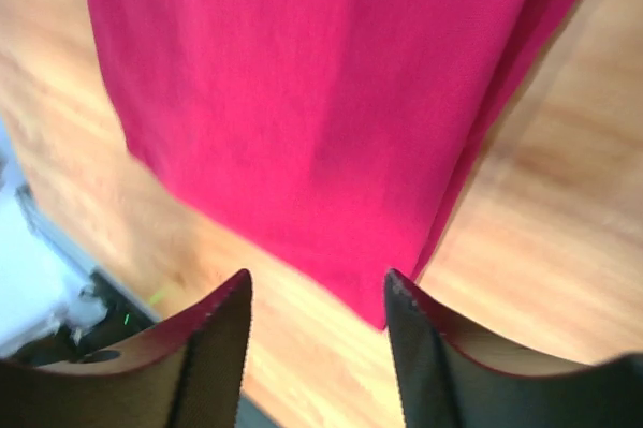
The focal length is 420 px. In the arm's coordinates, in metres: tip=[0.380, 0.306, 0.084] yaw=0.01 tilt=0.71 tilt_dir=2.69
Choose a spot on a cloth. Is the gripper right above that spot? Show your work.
Cloth: at (316, 107)
Spot straight below the gripper: (392, 218)
Error right in the image ≈ -0.036 m
Error up in the image ≈ 0.044 m
Image right, in the arm's axes = (cos(yaw), sin(yaw)) = (cos(0.01), sin(0.01)) = (1.000, 0.010)
Image up, in the arm's axes = (-sin(yaw), cos(yaw)) = (-0.010, 1.000)
Move = error right × image right + error up × image up = -0.036 × (1.000, 0.010) + 0.044 × (-0.010, 1.000) = (-0.036, 0.044) m
Target = tip + move = (0.380, 0.306) + (-0.036, 0.044) = (0.344, 0.350) m
Length of the move = √((-0.036)² + 0.044²) = 0.057 m
Lined up (within 0.02 m)? 0.057 ≥ 0.02, so no
